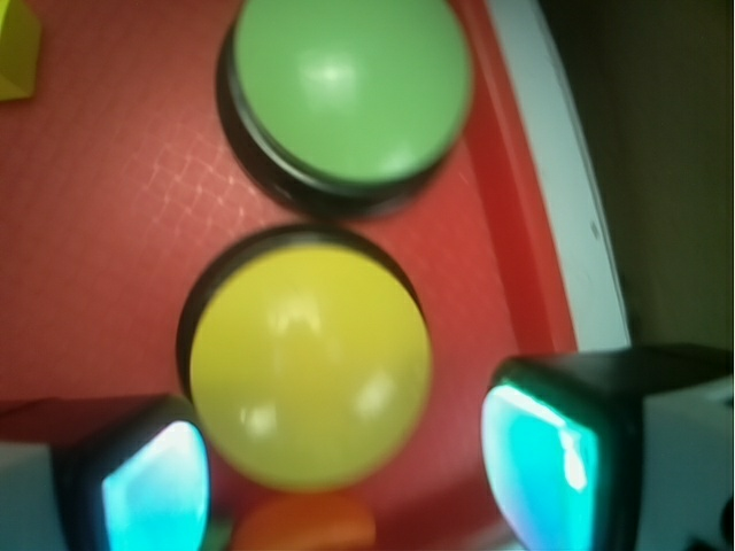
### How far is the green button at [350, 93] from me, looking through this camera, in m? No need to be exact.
0.11 m

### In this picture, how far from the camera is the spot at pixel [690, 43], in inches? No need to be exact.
5 in

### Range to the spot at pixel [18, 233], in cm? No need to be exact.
12 cm

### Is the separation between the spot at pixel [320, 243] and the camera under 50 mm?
no

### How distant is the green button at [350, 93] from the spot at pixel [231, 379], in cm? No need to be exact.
9 cm

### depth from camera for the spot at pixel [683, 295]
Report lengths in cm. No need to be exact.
15 cm

